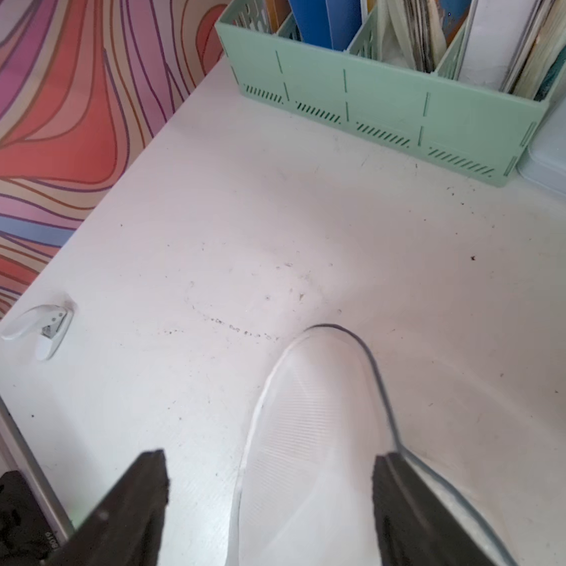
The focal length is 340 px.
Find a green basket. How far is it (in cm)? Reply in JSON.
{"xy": [465, 127], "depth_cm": 28.8}
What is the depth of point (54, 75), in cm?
38.3
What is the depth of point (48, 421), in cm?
35.3
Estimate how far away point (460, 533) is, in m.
0.065
